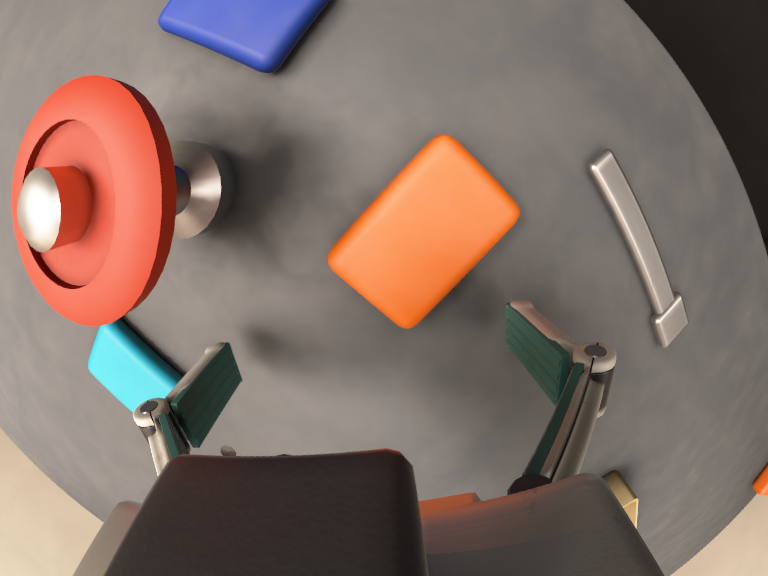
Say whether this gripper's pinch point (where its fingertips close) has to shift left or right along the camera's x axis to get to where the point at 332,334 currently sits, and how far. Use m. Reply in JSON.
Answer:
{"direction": "left", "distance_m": 0.021}

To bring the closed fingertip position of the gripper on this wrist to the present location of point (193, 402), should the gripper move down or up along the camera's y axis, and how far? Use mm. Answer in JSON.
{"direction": "down", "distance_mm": 20}

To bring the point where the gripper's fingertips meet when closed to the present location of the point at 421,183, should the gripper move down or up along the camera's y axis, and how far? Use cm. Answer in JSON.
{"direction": "up", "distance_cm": 7.7}

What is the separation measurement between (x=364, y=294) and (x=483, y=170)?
85 millimetres

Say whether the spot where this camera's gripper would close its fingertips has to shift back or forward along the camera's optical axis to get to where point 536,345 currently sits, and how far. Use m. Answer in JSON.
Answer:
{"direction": "back", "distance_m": 0.038}

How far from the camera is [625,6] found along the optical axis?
0.130 metres

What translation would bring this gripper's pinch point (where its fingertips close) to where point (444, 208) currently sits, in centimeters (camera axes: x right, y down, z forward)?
(3.7, -6.7, -1.4)

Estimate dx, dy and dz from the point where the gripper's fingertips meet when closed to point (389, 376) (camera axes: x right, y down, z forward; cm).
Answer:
(1.2, 2.5, 3.3)

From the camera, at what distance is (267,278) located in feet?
0.598

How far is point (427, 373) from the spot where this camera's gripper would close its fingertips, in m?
0.053

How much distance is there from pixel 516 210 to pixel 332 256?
94 millimetres

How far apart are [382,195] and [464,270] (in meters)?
0.054

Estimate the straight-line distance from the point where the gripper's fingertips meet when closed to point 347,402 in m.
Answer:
0.060

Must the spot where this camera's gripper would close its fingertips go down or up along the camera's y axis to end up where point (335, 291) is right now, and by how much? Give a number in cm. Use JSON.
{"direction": "up", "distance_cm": 2.7}

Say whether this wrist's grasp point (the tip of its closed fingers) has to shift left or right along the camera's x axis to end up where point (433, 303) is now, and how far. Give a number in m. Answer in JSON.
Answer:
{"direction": "right", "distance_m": 0.034}

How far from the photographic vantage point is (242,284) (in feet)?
0.600

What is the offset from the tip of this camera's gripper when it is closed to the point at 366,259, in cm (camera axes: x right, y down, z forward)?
(0.0, -4.3, -0.8)

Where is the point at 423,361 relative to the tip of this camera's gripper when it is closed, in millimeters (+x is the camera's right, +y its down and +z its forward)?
(33, 15, 30)

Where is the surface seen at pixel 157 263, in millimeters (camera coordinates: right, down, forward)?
(-67, -7, 86)

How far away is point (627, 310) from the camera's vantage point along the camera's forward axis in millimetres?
195
